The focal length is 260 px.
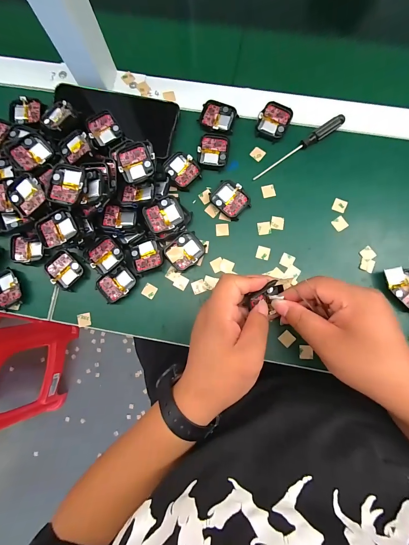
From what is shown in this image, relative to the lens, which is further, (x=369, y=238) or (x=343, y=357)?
(x=369, y=238)

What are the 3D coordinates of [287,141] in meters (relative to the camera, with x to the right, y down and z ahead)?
(0.105, -0.165, 0.327)

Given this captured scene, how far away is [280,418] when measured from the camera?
264 mm

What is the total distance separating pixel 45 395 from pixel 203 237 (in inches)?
35.03

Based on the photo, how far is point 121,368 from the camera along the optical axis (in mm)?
1045

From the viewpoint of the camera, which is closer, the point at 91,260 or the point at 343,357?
the point at 343,357

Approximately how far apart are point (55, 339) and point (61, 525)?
711mm

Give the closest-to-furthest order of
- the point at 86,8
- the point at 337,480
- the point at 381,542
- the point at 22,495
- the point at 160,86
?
1. the point at 381,542
2. the point at 337,480
3. the point at 86,8
4. the point at 160,86
5. the point at 22,495

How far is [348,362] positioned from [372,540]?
115 millimetres

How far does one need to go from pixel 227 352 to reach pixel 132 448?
6.55 inches

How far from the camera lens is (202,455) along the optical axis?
9.68 inches

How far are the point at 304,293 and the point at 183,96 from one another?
0.295 metres

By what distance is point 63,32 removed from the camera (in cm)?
27.7

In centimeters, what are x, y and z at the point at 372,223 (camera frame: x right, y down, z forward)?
(20.5, -6.0, 31.8)

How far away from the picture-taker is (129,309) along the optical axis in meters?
0.317

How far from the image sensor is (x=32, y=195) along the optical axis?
281 millimetres

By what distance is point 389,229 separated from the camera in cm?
31.8

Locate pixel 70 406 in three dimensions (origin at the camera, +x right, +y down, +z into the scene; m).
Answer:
(-0.514, 0.516, 1.001)

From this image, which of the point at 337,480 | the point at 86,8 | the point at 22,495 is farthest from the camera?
the point at 22,495

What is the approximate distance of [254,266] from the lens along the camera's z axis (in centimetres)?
31.5

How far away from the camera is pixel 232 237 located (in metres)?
0.321

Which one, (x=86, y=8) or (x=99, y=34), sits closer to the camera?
(x=86, y=8)

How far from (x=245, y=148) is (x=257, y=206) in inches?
3.05
